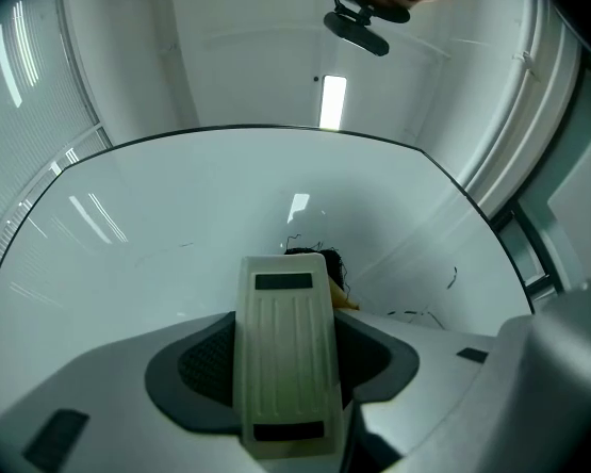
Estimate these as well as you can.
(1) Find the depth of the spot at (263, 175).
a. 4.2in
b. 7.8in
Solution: b. 7.8in
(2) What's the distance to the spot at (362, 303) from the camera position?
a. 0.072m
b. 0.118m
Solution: b. 0.118m
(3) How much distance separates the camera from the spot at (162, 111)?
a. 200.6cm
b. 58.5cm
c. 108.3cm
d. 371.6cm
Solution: c. 108.3cm
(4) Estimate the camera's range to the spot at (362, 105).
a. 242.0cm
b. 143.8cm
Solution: b. 143.8cm
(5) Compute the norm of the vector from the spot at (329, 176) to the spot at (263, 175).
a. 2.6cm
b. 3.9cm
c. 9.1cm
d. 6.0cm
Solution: c. 9.1cm
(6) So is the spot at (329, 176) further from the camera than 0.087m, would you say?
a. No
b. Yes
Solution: b. Yes
